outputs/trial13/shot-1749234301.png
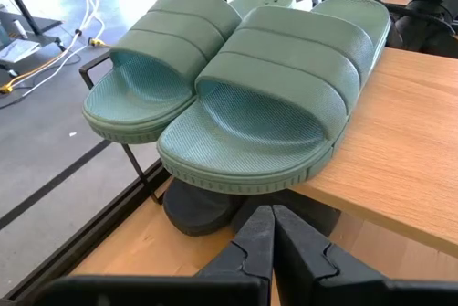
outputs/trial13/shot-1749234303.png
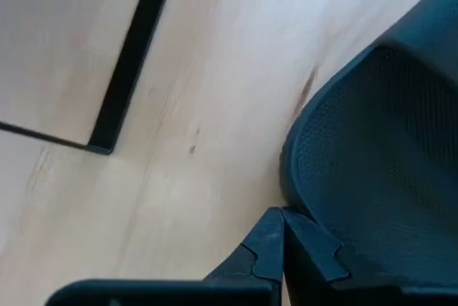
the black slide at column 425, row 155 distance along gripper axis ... 1.5 cm.
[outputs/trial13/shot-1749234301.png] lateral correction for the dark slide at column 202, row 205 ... 5.8 cm to the left.
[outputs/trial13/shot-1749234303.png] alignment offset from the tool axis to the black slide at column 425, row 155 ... 6.1 cm to the right and 2.0 cm up.
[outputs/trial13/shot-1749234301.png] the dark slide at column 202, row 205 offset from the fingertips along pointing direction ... 19.5 cm.
